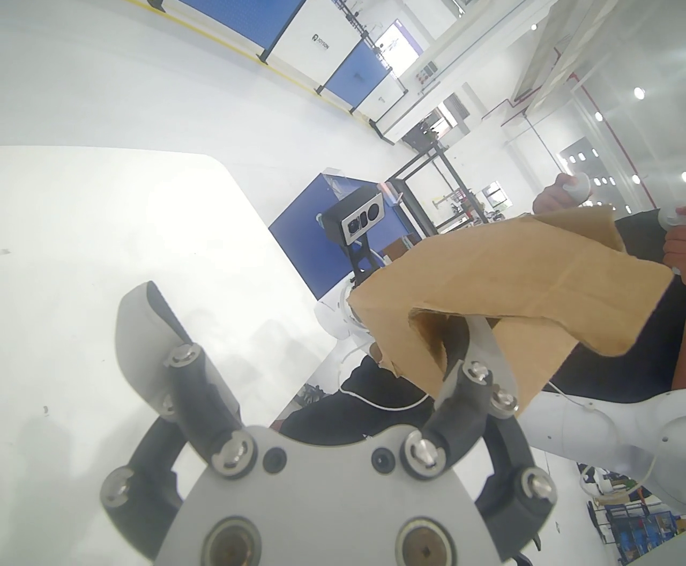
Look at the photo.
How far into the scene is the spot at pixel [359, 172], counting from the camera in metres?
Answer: 3.82
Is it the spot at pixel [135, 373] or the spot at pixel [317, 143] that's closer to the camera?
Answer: spot at pixel [135, 373]
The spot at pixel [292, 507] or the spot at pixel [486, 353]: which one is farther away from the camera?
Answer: spot at pixel [486, 353]
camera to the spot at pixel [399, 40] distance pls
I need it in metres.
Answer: 4.68
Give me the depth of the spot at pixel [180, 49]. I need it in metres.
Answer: 2.05
